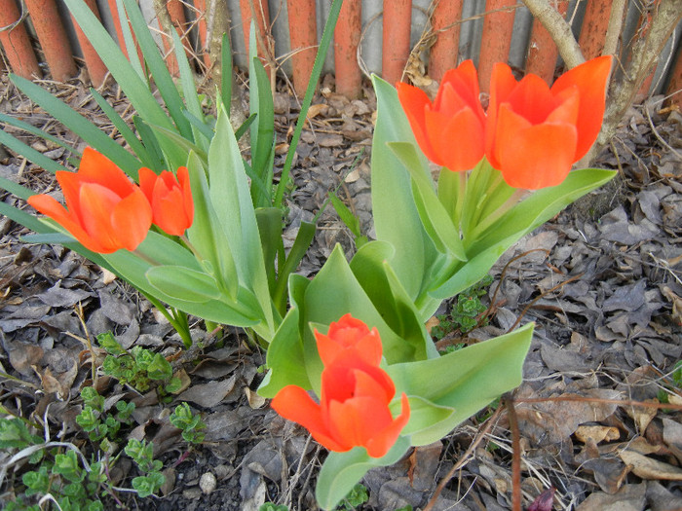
Question: Let me know the depth of the green tulip leaf at <398, 193>. Measure in metres. Just the number.
Answer: 0.502

Question: Let me know the depth of the flower cluster at <511, 122>. Measure in metres. Just the number.
Answer: 0.364

Question: Let me know the depth of point <167, 203>. Measure in metres. Just the number.
Answer: 0.400

Question: Let me know the depth of point <245, 375>. Measure in metres. Just the number.
Answer: 0.620

Question: Let me know the depth of point <618, 289>. Measure in metres. Just the number.
Answer: 0.680

Question: Let me know the depth of point <159, 422>. Measure in metres. Just the number.
Answer: 0.572

